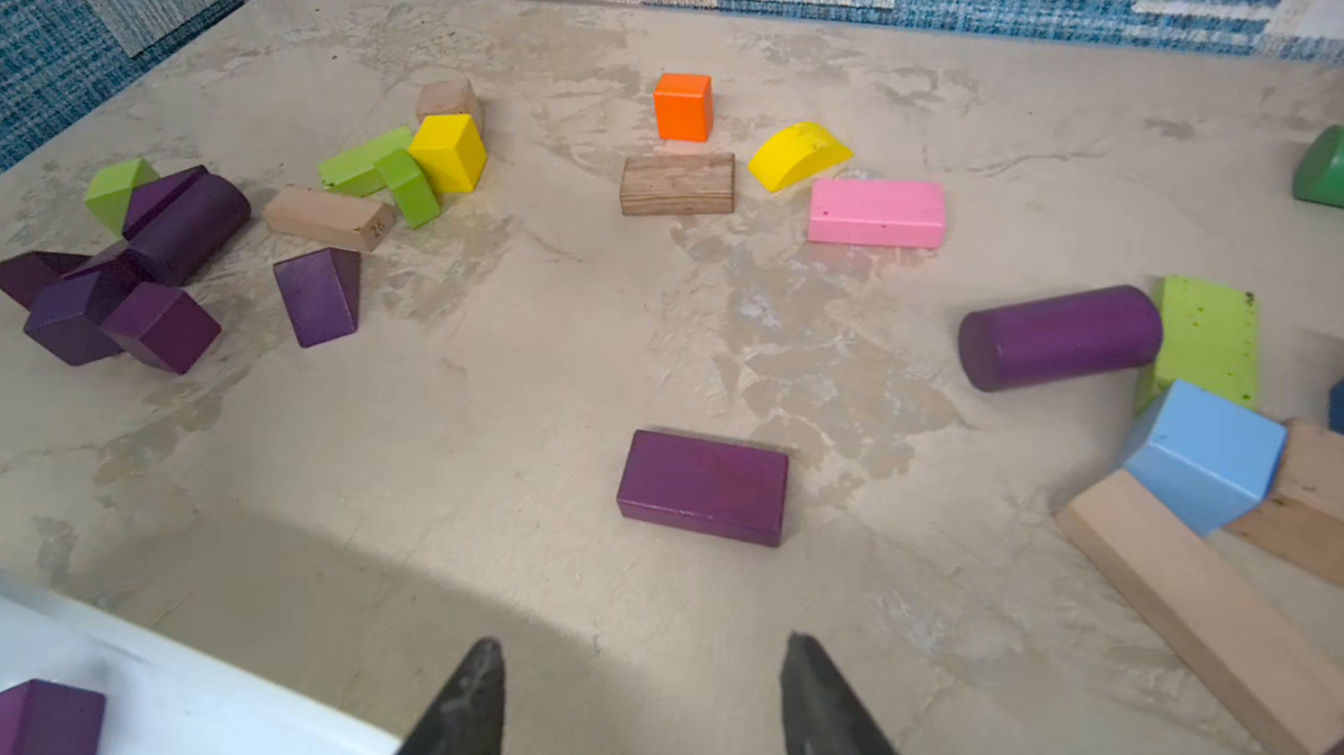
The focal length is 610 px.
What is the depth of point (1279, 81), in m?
0.326
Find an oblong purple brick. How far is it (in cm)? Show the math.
Pixel: (704, 487)
Edges: (624, 469), (785, 499)
Span in pixels = √((785 - 624)² + (499 - 469)²) = 164 px
True span ≈ 5.9 cm
Depth = focal length · true span / span in pixels = 610 · 5.9 / 164 = 21.9 cm
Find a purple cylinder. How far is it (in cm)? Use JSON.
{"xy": [1061, 336], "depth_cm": 22.3}
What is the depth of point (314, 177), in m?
0.394
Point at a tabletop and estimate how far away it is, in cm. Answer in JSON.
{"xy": [521, 380], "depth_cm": 27.8}
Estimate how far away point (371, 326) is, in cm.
31.0
